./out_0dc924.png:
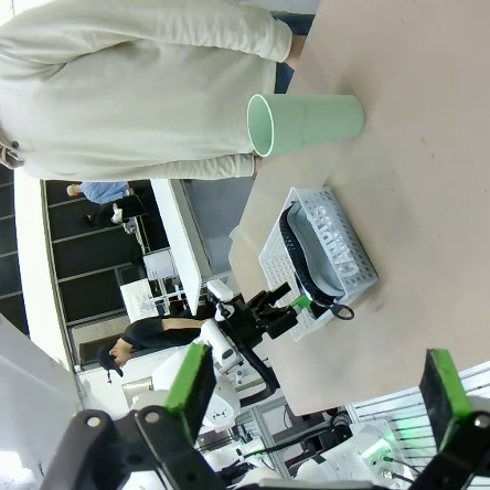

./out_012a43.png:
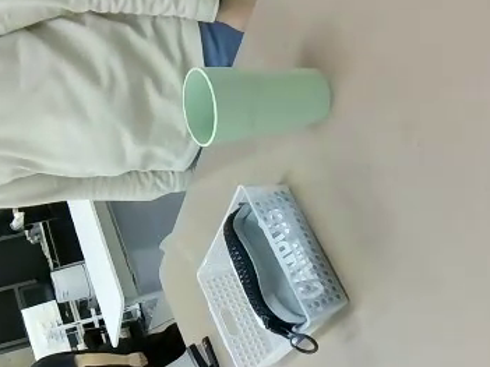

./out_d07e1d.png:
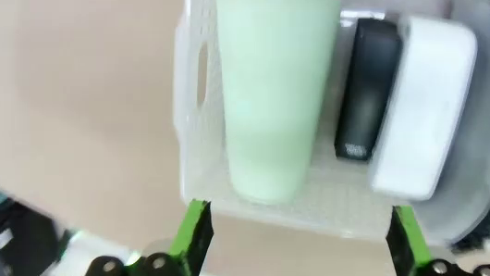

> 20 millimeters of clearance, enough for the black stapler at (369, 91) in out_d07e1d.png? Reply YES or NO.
NO
